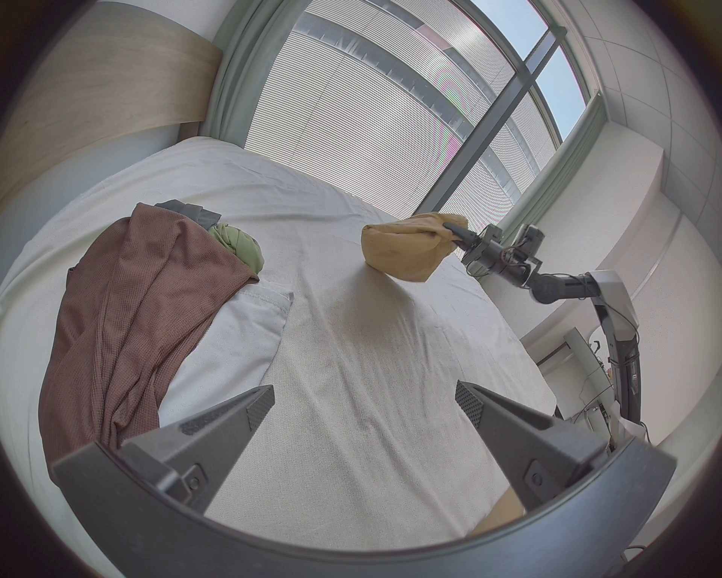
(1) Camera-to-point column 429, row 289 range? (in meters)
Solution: 0.694 meters
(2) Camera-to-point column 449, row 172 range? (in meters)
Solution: 1.269 meters
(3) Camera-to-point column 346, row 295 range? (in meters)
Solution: 0.432 meters
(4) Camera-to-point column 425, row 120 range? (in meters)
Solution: 1.003 meters
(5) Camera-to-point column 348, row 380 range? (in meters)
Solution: 0.291 meters
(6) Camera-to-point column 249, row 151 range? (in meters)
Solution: 0.832 meters
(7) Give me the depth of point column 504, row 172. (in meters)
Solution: 1.248 meters
